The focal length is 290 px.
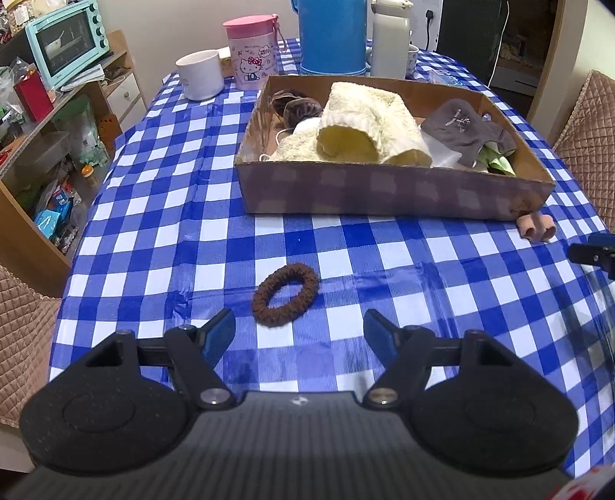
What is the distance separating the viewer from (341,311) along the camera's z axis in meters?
0.22

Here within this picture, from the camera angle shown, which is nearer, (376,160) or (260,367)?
(260,367)

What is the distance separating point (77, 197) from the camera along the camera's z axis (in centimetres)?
74.9

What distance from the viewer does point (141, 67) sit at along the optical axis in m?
0.96

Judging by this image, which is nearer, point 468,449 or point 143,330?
point 468,449

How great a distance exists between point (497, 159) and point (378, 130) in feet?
0.55

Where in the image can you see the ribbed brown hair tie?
(285,294)

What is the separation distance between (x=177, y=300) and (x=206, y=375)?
182 millimetres

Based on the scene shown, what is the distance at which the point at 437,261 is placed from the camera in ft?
0.79

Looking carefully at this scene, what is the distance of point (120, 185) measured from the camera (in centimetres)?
33.0

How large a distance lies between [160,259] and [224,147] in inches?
7.04

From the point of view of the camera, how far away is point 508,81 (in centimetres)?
215.9

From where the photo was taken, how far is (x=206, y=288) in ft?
0.78

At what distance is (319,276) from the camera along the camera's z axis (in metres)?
0.24

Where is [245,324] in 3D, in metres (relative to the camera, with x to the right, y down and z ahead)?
(-0.042, 0.063, 0.218)

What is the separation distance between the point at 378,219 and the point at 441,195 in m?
0.07

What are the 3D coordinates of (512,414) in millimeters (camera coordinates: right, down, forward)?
(48, 38, 42)

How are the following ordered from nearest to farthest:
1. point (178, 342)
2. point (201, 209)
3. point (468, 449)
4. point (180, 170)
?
point (468, 449), point (178, 342), point (201, 209), point (180, 170)
